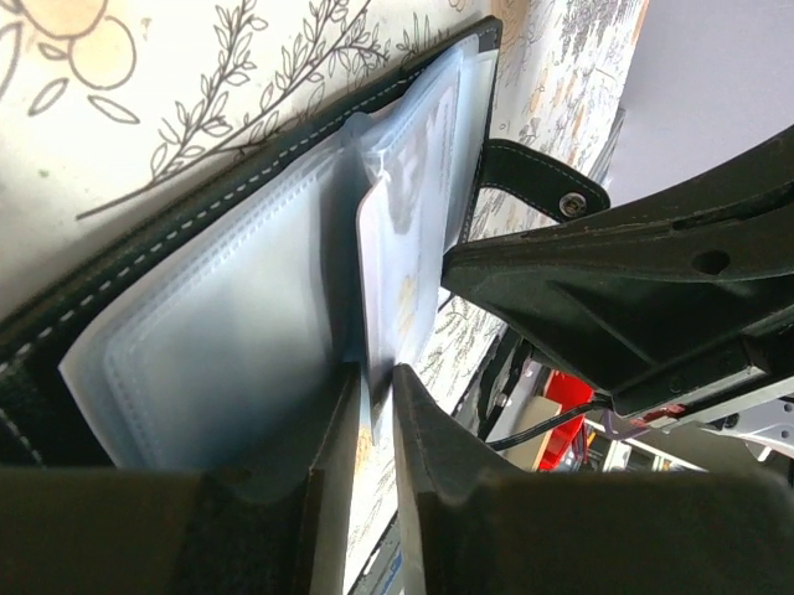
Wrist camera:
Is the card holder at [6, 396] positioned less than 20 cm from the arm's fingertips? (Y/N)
Y
